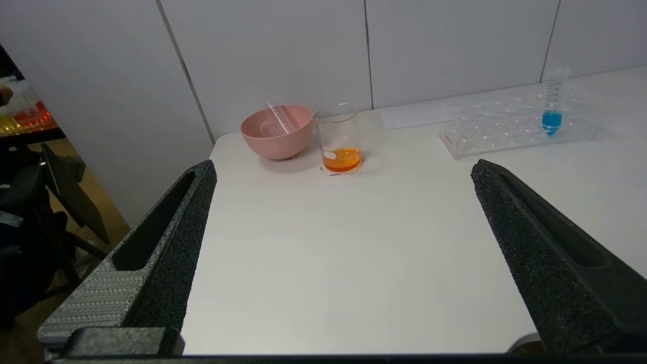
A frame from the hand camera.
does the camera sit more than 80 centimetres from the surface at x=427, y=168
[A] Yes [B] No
[B]
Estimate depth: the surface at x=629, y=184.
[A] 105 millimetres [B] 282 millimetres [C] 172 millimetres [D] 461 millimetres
[D]
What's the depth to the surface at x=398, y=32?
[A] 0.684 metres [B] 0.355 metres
[A]
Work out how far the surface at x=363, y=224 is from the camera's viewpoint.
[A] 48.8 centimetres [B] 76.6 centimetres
[A]
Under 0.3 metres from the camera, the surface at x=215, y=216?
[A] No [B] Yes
[A]
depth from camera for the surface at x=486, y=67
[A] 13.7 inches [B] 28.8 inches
[B]
